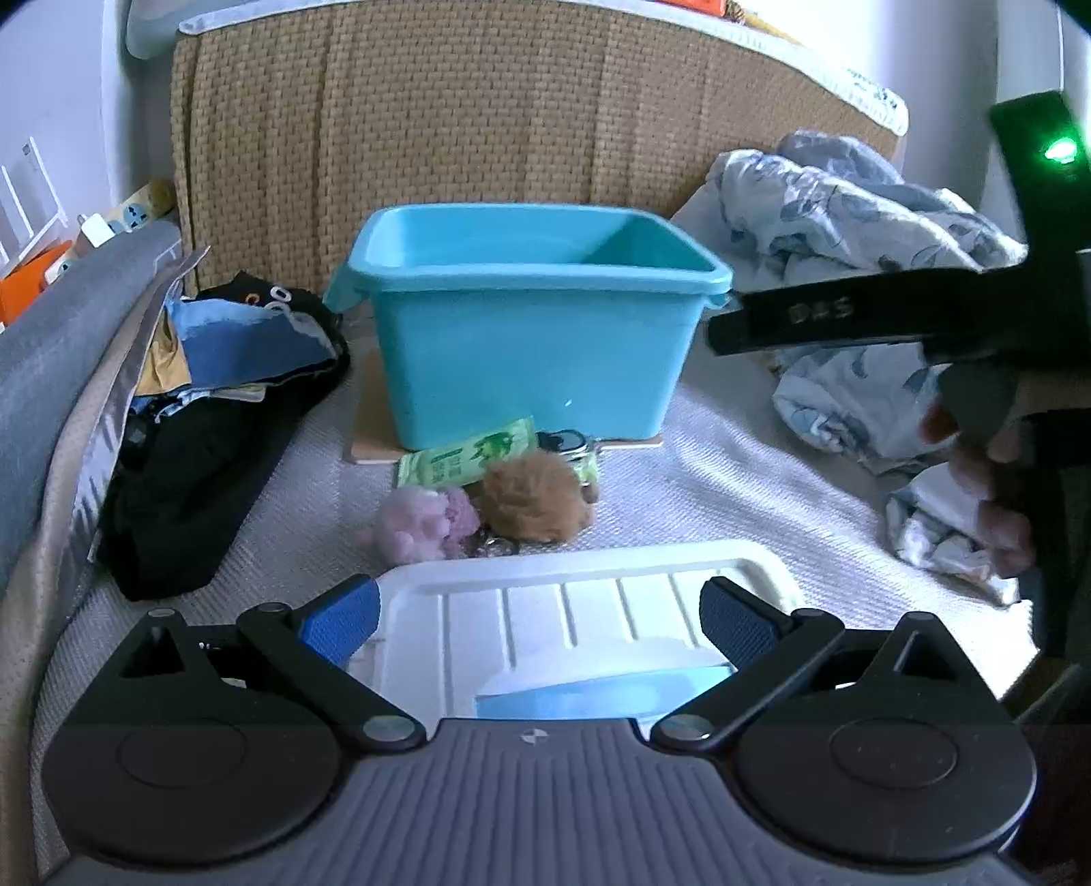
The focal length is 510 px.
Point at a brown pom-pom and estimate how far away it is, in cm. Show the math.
Location: (532, 499)
Edges: (482, 488), (585, 501)
Size in pixels = sqrt((585 - 482)**2 + (501 - 488)**2) = 104 px
Physical size ~ 6.4 cm
Distance = focal length * physical size / size in pixels = 510 * 6.4 / 104 = 31.4 cm
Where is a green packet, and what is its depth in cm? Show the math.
Location: (460, 463)
Edges: (396, 482), (537, 438)
Size in pixels = sqrt((537 - 396)**2 + (482 - 438)**2) = 148 px
Physical size ~ 10.5 cm
Distance = focal length * physical size / size in pixels = 510 * 10.5 / 148 = 36.2 cm
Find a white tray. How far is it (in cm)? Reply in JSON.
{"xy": [464, 629], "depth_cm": 25.4}
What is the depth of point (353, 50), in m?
0.41
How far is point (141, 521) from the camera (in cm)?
26.5
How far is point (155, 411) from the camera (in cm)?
31.6
